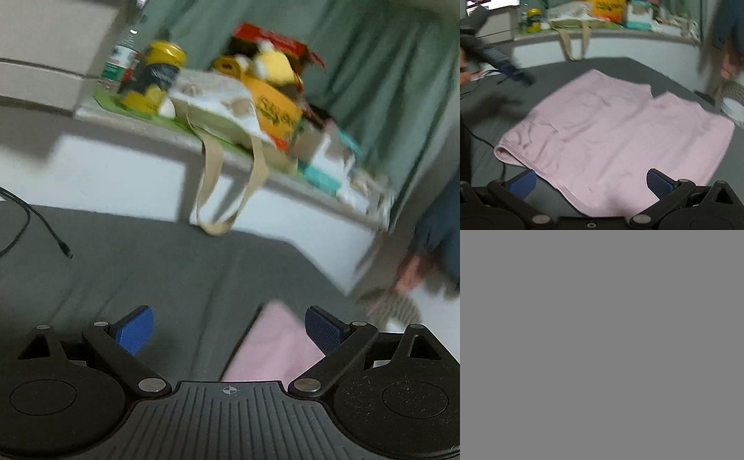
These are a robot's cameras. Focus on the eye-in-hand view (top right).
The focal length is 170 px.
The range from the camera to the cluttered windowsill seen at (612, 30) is 80.0 centimeters.
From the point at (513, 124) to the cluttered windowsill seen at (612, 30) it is 66.9 centimeters.
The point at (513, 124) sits 37.9 centimeters from the camera.
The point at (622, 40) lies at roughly 88.0 centimeters from the camera.
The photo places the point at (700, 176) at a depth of 28.2 centimeters.
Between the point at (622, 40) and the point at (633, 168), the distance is 77.6 centimeters.
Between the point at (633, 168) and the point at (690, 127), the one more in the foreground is the point at (633, 168).
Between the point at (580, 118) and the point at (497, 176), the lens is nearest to the point at (497, 176).
